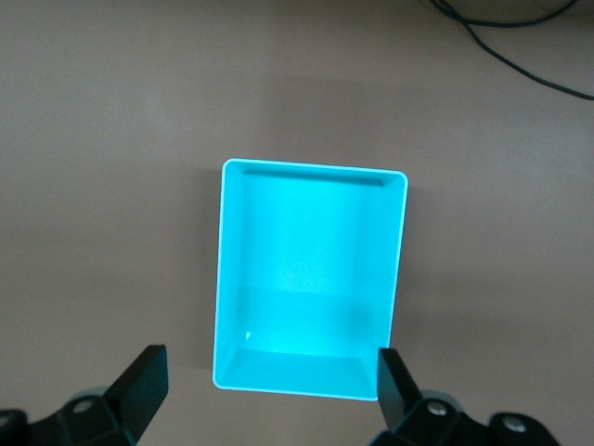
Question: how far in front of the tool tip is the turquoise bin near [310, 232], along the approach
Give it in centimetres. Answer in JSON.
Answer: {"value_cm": 41.7}

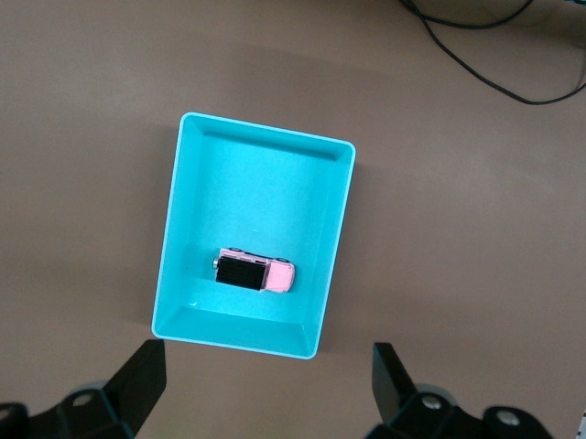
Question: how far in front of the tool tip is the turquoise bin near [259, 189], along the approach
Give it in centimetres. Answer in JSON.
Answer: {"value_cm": 43.8}

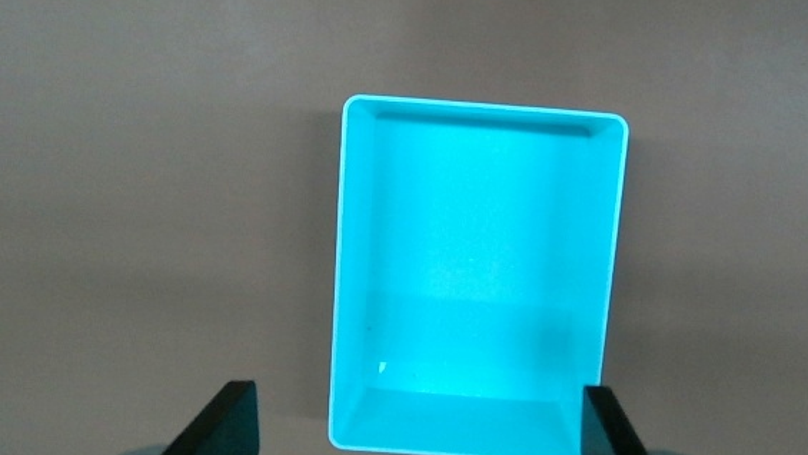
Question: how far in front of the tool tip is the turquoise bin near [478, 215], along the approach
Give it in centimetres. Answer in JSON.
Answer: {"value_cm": 41.7}

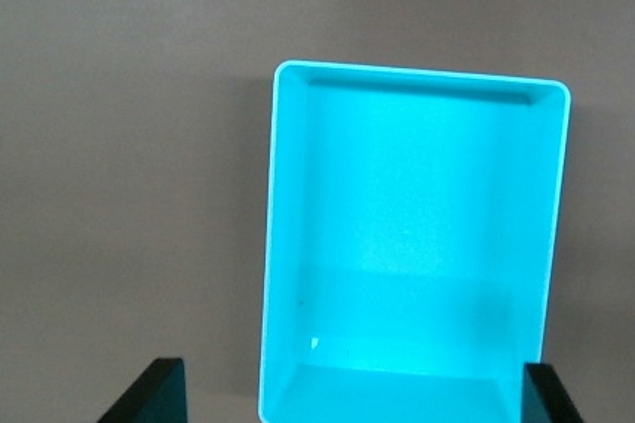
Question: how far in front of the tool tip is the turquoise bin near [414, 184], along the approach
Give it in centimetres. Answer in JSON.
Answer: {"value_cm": 41.7}

